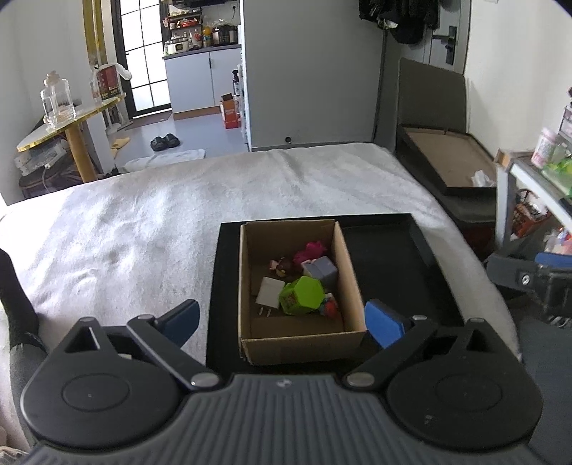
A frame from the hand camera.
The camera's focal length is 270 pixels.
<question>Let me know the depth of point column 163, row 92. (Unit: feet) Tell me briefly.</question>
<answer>Estimated at 9 feet.</answer>
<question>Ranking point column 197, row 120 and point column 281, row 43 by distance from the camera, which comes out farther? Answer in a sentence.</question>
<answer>The farther one is point column 197, row 120.</answer>
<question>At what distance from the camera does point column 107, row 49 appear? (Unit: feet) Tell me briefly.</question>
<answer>7 feet from the camera.</answer>
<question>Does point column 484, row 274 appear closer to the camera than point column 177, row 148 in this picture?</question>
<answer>yes</answer>
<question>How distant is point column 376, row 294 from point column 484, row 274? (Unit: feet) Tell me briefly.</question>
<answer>Somewhere around 1 foot.</answer>
